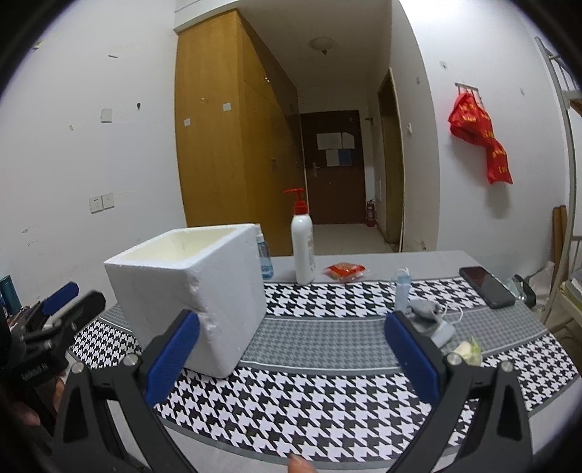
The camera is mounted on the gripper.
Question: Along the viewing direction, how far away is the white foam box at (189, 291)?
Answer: 19.8 cm.

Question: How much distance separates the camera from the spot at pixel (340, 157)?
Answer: 359.9 cm.

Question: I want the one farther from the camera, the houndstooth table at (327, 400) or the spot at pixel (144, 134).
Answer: The spot at pixel (144, 134).

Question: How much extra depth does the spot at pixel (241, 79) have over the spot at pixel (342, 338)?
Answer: 98.0 cm.

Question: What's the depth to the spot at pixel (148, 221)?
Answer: 127.6 cm.

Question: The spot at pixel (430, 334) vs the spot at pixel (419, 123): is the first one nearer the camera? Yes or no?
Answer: Yes.

